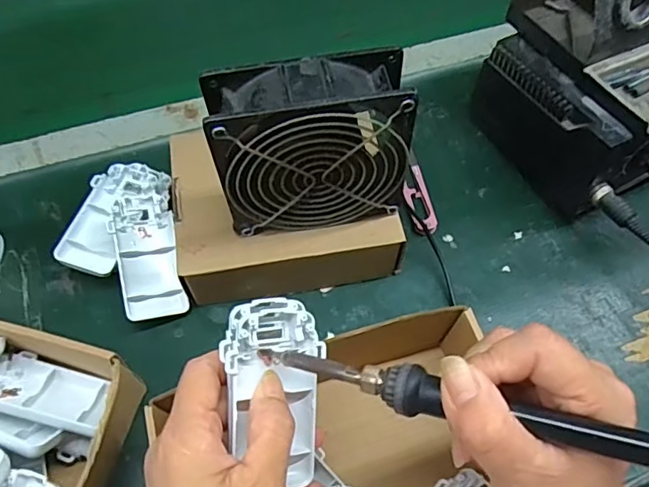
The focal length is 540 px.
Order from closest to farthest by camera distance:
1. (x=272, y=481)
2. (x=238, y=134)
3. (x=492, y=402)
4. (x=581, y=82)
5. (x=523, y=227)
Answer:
(x=492, y=402), (x=272, y=481), (x=238, y=134), (x=581, y=82), (x=523, y=227)

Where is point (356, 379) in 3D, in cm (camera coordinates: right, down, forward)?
(1.5, 6.3, 25.2)

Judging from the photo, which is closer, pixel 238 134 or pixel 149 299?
pixel 238 134

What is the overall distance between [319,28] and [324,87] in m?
0.45

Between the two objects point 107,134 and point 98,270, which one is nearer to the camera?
point 98,270

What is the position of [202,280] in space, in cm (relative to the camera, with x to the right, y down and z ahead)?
(-8.7, 2.7, 38.8)

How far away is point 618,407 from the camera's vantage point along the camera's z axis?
21.7cm

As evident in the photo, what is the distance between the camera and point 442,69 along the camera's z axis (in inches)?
21.36

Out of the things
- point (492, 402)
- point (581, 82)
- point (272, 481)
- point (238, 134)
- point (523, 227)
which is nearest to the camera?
point (492, 402)

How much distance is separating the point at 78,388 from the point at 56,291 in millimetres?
102

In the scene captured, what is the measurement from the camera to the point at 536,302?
0.42 m

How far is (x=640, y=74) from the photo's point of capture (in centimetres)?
40.7

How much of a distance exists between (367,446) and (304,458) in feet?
0.32

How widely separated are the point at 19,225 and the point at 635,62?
0.50 meters

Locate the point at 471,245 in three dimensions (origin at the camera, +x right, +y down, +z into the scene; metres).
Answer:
(0.122, 0.001, 0.448)

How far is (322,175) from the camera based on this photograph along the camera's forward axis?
34.3 centimetres

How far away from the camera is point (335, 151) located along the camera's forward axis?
1.068 feet

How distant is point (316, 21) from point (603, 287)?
0.48 metres

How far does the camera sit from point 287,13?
68.4 cm

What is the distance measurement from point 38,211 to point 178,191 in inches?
5.56

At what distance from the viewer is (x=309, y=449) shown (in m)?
0.29

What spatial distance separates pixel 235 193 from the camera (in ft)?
1.12
